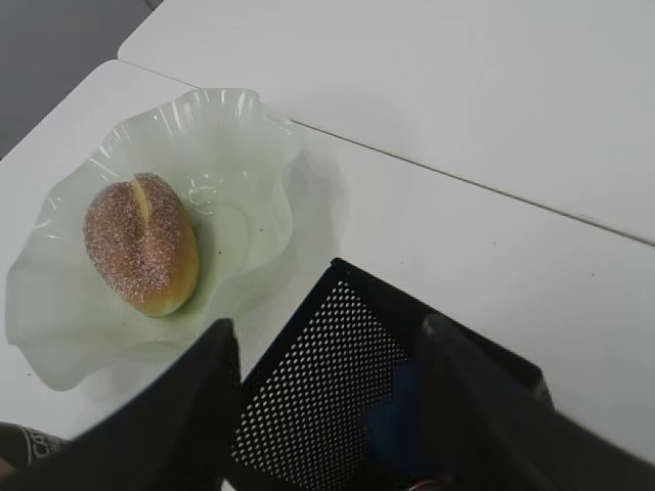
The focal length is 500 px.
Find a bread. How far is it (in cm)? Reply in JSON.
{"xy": [141, 242], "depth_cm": 30.5}
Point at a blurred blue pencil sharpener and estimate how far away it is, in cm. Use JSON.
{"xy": [404, 410], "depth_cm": 20.8}
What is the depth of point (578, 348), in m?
0.22
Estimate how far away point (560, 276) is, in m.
0.24
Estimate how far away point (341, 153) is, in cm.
35.8
